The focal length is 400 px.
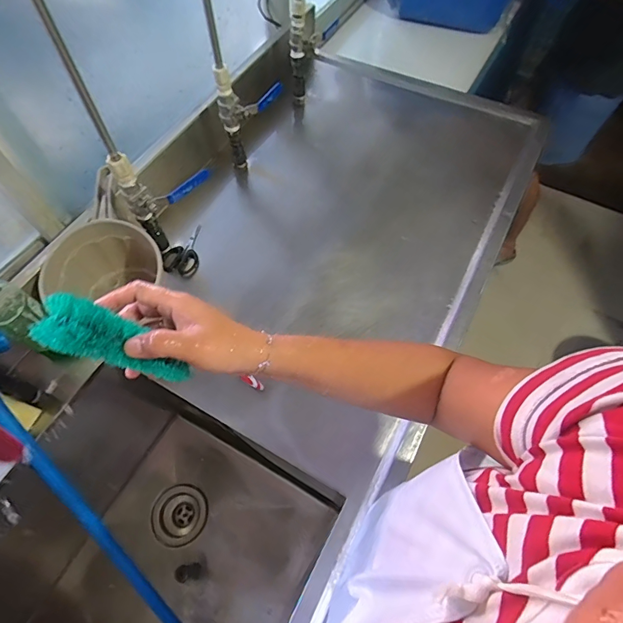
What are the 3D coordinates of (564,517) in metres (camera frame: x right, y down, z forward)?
(0.133, 0.108, 0.211)

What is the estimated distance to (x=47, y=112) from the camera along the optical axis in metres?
0.62

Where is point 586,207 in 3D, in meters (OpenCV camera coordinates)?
(1.324, -0.503, 1.936)

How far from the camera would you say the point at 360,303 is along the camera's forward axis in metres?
0.70

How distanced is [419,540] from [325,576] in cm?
26.5

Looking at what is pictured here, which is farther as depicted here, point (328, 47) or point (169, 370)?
point (328, 47)

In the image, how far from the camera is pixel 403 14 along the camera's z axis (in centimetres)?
113.4

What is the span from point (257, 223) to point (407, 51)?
2.620ft

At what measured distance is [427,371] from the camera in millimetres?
406

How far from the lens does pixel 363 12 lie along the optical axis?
1.20 m

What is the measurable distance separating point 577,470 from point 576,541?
1.69 inches

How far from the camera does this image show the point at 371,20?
1210 millimetres

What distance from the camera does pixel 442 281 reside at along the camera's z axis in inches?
28.87

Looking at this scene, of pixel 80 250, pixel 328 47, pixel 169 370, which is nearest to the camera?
pixel 169 370

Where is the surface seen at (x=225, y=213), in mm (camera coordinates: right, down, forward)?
(-193, -221, 903)

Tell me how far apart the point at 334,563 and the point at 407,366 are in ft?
0.93

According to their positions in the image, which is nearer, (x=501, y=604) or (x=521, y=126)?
(x=501, y=604)

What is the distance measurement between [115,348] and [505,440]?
30.6cm

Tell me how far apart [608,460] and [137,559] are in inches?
34.89

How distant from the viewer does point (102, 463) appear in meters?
0.81

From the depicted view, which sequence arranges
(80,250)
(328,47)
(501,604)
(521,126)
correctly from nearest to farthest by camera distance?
(501,604), (80,250), (521,126), (328,47)

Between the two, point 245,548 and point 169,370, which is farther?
point 245,548

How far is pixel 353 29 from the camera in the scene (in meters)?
1.27
